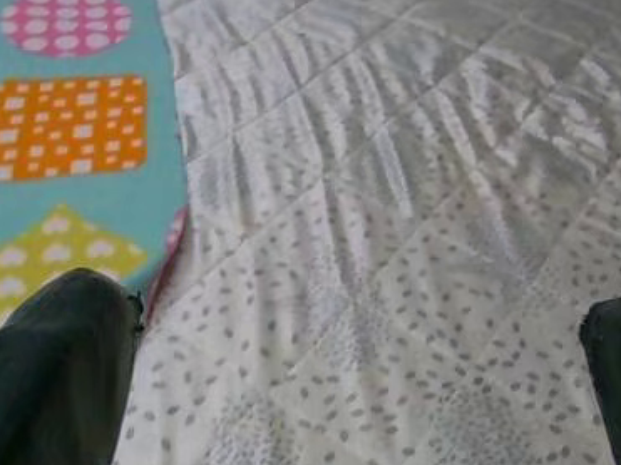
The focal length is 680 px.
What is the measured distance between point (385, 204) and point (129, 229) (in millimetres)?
208

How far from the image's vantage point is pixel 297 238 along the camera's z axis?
0.54 metres

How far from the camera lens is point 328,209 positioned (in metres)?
0.56

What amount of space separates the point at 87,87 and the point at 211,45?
0.455 feet

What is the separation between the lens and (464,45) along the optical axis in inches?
30.03

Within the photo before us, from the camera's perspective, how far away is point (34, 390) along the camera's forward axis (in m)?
0.07

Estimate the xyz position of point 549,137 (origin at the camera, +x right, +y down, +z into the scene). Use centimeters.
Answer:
(22.9, -9.0, 66.1)

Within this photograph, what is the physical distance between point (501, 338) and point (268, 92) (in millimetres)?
329

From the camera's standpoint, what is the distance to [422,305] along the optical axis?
0.50m

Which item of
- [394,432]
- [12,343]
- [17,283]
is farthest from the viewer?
[17,283]

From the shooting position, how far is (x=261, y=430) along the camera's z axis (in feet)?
1.37

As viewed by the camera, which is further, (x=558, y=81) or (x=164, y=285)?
(x=558, y=81)

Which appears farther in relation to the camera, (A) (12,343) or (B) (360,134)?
(B) (360,134)

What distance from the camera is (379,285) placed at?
509 mm

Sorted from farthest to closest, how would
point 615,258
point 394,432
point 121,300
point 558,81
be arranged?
point 558,81
point 615,258
point 394,432
point 121,300

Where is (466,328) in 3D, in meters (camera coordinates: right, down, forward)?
(0.112, 0.070, 0.489)

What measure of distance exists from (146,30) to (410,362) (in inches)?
18.08

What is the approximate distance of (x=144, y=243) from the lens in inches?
20.15

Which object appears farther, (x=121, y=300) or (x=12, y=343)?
(x=121, y=300)

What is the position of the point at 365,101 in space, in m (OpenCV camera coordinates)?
(0.053, -0.126, 0.674)

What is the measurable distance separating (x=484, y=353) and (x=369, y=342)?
3.23 inches

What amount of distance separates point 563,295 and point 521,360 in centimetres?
7.7

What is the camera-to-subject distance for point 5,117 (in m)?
0.60
